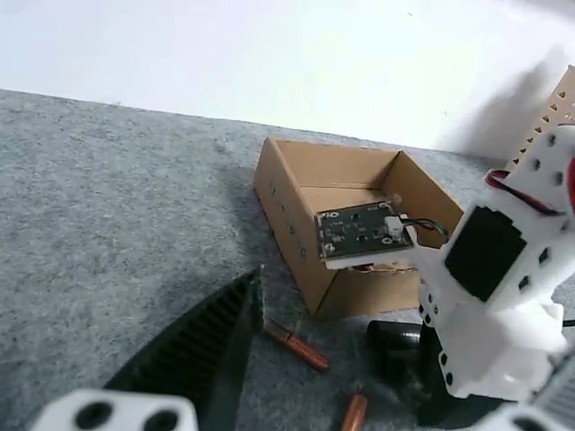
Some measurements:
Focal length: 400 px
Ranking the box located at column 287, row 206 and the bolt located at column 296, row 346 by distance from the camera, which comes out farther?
The box.
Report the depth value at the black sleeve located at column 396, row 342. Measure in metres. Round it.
0.25 m.
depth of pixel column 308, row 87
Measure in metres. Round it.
0.48 m.
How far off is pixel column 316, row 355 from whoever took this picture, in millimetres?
238 mm.
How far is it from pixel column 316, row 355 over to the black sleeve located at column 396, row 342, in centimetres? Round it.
5 cm.
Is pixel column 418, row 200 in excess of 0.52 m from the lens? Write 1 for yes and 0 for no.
0
